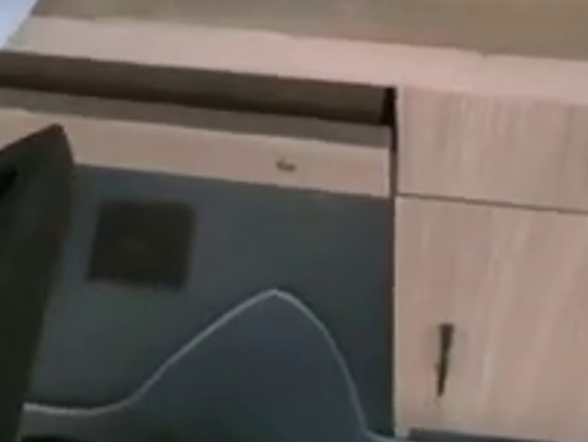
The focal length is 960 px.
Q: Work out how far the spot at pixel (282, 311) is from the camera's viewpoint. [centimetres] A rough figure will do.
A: Roughly 107 cm from the viewpoint.
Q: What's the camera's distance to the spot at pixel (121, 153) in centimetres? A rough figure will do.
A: Its depth is about 53 cm.
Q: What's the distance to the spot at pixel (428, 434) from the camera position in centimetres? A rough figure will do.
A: Approximately 100 cm.
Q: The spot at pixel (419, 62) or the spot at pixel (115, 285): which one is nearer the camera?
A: Should be the spot at pixel (419, 62).
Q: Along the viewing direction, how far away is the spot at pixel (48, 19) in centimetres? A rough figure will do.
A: Depth: 40 cm.
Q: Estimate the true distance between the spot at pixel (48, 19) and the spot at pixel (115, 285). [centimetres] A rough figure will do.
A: 73 cm or so.
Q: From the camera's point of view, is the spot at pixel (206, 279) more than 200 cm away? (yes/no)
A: no
